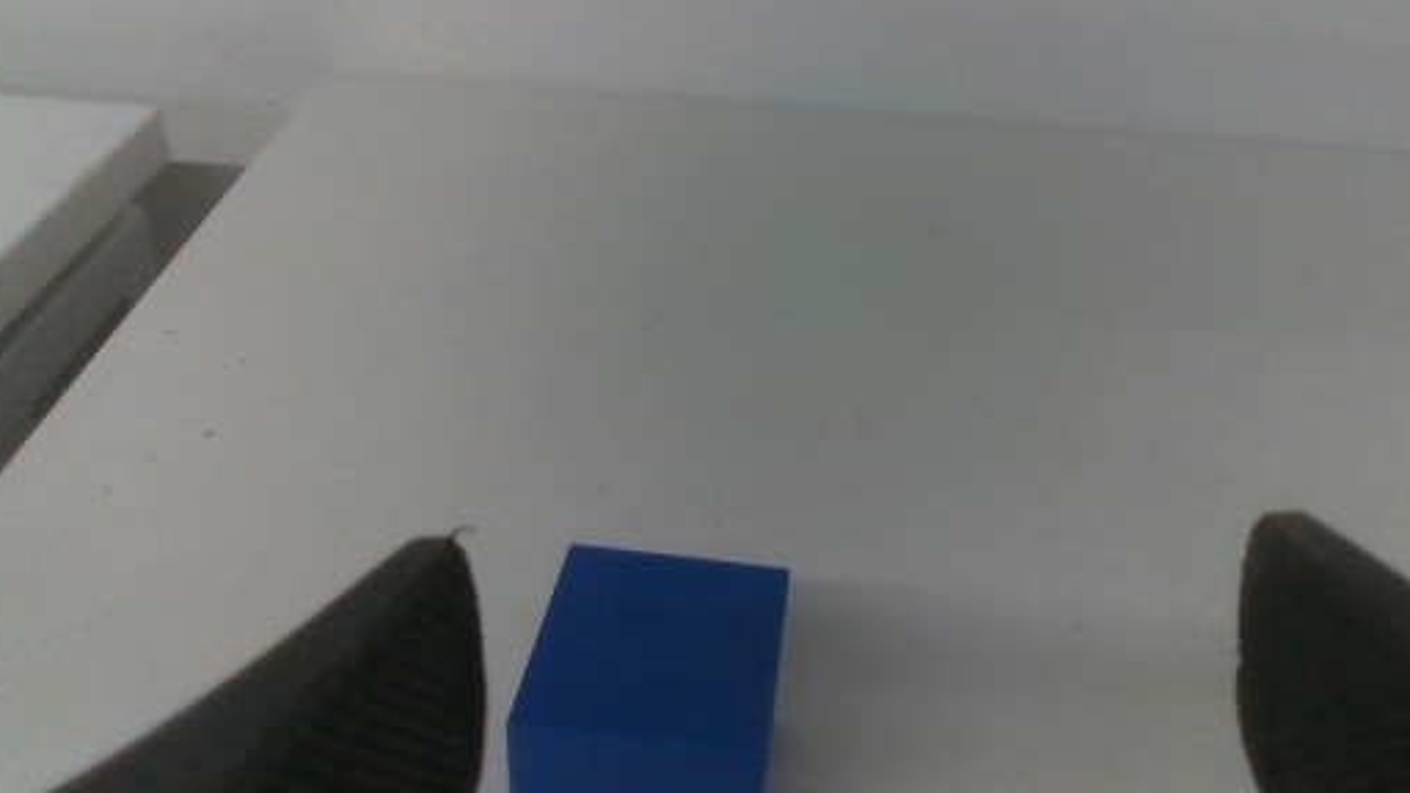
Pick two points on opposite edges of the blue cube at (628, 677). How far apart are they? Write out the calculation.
True size ~ 5.1 cm
Opposite edges: (528, 666), (774, 693)
Size in pixels = sqrt((774 - 528)**2 + (693 - 666)**2) = 247 px
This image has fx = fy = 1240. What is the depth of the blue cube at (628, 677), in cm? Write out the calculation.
Depth = focal length * true size / size in pixels = 1240 * 5.1 / 247 = 25.6 cm
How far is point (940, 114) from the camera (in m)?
0.63
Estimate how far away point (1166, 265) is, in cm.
51.7
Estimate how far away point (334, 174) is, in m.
0.53
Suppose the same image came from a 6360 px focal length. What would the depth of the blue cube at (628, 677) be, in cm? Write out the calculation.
Depth = focal length * true size / size in pixels = 6360 * 5.1 / 247 = 131.3 cm
